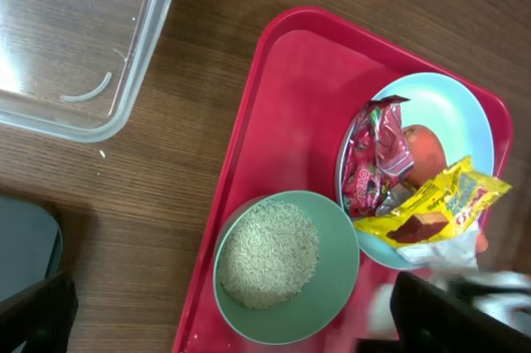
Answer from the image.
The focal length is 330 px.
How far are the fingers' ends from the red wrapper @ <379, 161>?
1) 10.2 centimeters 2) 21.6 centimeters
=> 2
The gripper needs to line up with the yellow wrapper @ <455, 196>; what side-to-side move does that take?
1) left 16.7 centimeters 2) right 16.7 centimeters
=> 2
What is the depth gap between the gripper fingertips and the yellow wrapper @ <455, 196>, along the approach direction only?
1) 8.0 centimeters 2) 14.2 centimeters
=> 2
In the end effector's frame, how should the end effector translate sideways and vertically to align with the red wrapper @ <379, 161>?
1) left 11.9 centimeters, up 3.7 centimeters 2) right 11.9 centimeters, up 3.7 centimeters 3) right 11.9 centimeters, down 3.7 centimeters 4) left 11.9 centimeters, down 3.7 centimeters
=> 3
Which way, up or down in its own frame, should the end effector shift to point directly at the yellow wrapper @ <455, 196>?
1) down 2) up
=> 1
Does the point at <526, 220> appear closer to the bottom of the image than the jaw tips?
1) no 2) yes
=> 1
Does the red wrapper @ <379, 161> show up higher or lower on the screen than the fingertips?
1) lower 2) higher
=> 2
